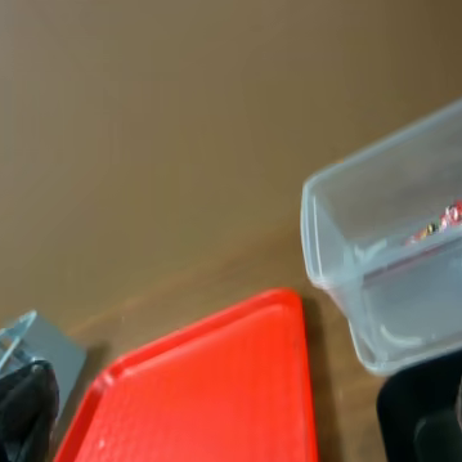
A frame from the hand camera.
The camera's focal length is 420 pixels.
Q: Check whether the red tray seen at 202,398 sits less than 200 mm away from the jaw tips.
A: no
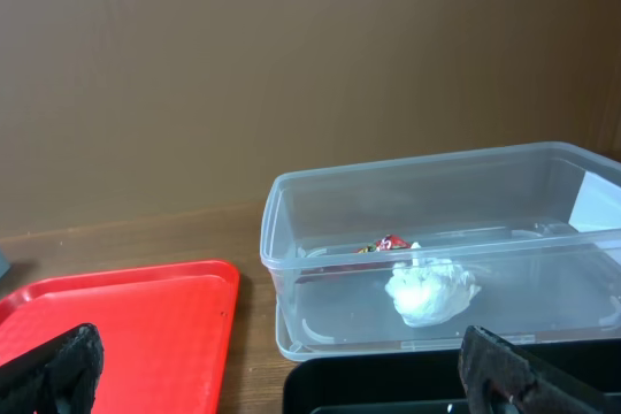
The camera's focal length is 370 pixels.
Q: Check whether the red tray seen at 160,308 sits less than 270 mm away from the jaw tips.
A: no
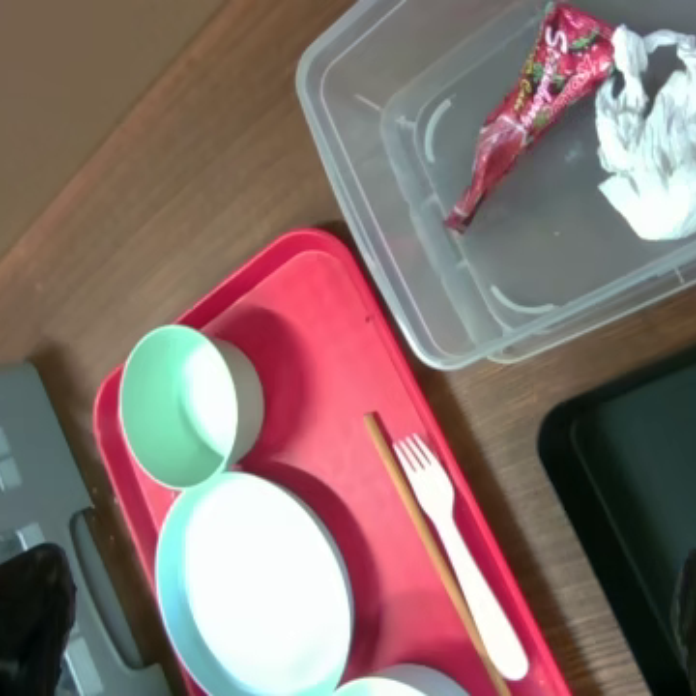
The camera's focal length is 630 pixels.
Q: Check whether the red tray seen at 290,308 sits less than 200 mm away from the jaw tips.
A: no
